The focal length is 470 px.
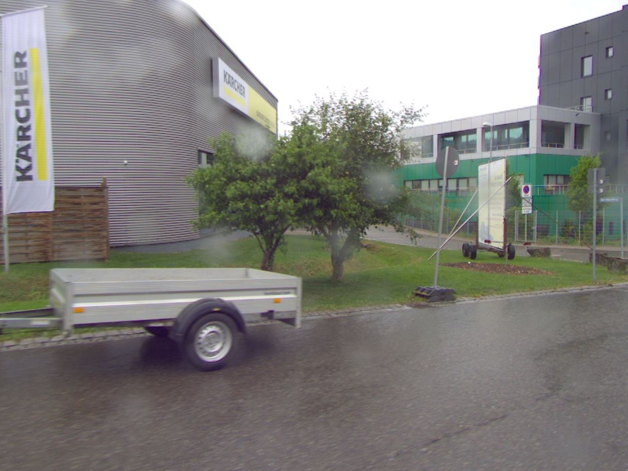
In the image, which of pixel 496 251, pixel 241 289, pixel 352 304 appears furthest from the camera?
pixel 496 251

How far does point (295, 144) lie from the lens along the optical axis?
926 cm

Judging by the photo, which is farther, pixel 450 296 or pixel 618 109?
pixel 618 109

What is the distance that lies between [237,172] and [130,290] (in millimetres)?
4773

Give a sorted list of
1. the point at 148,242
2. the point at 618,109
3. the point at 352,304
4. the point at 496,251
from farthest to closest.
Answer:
the point at 618,109, the point at 496,251, the point at 148,242, the point at 352,304

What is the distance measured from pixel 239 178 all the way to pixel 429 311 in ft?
13.9

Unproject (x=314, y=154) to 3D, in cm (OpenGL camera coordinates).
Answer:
(-1, 153, -931)

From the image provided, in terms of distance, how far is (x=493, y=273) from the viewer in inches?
542

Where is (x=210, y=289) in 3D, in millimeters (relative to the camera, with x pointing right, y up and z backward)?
(-1108, -551, -4950)

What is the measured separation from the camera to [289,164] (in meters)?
9.07

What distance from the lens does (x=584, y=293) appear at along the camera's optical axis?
11.0 metres

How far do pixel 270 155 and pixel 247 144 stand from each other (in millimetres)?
623

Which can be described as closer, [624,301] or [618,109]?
[624,301]

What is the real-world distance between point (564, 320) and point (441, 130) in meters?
48.4

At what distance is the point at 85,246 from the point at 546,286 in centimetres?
1144

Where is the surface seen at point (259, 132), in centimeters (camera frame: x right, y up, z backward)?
(-102, 185, -871)

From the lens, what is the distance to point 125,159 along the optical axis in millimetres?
14109

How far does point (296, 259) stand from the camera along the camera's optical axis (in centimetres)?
1570

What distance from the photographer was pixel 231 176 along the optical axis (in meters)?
9.05

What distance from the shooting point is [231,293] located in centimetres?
511

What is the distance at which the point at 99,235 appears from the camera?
11845mm

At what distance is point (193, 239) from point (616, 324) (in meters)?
12.5

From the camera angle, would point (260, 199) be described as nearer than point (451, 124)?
Yes
